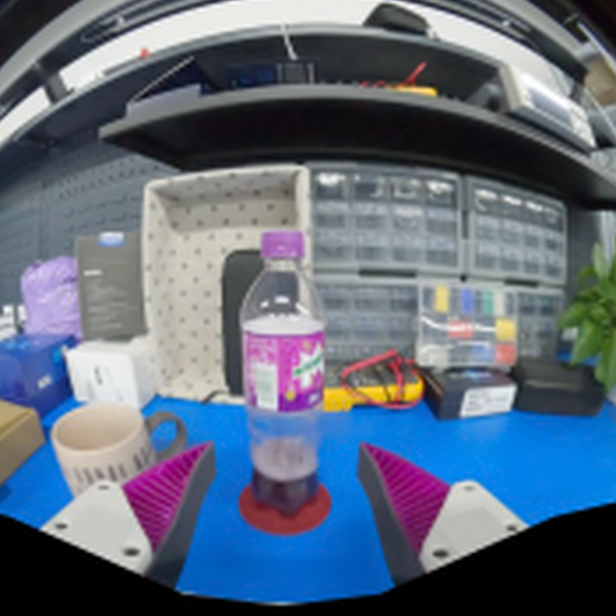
Between the spot at x=149, y=360 and the spot at x=371, y=103, the one lying at greater depth is the spot at x=149, y=360.
The segment joining the spot at x=212, y=251 and the spot at x=29, y=255 has a length of 82 cm.
The camera is separated from the spot at x=212, y=251 by 48 cm.
The camera's distance to the spot at x=29, y=255 comes out to 71 cm.
The 3D distance between the spot at x=371, y=103 and the spot at x=75, y=300 comes to 60 cm.
Subtracting the depth of the spot at x=403, y=469 from that of the spot at x=75, y=300 gives 34 cm.
As far as I can tell, the spot at x=230, y=529 is 21 cm from the camera.
As the crow flies, the spot at x=230, y=529 to the spot at x=403, y=469 is 18 cm.
